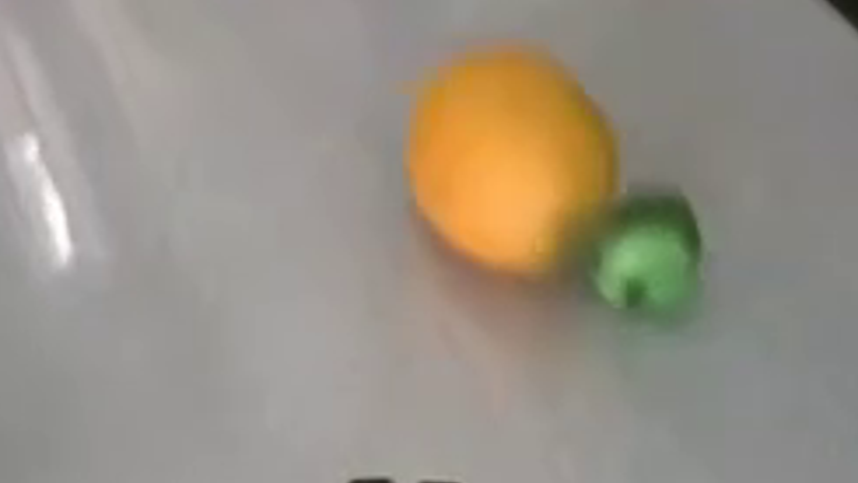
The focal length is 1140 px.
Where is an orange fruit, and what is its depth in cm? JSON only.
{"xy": [509, 145], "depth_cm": 30.7}
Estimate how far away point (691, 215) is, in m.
0.322
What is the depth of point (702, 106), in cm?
38.6
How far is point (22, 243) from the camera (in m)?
0.354
